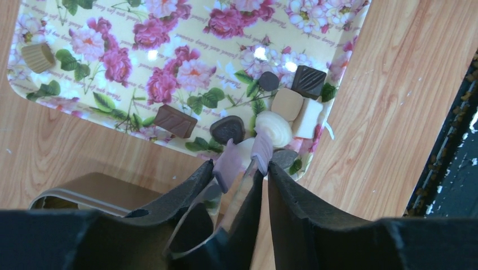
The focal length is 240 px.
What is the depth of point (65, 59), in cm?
23.6
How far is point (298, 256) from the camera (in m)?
0.070
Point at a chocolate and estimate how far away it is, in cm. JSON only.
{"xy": [274, 128], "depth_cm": 22.3}
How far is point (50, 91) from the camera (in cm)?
24.0
